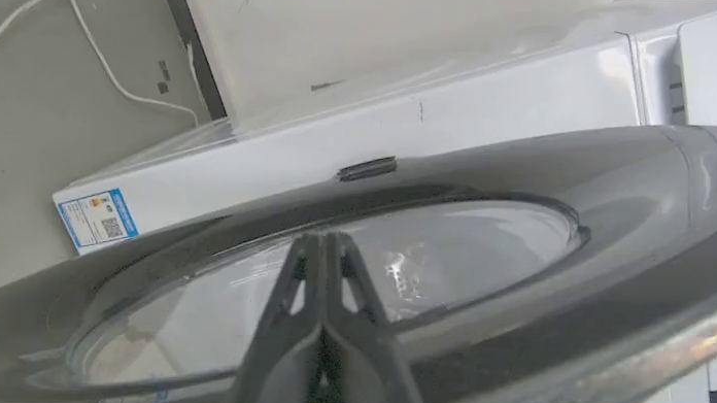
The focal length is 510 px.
What distance separates the dark strip located at (174, 1) from the camera?
109.8 centimeters
Guess how far point (129, 69) is from the lens.
91.4 centimeters
Give me the direct distance from point (75, 240) to the dark strip located at (174, 1).
64.8 centimeters
How far is point (21, 96) to point (181, 95)?
39.1 centimeters
Depth to point (75, 240), please.
68.3 centimeters
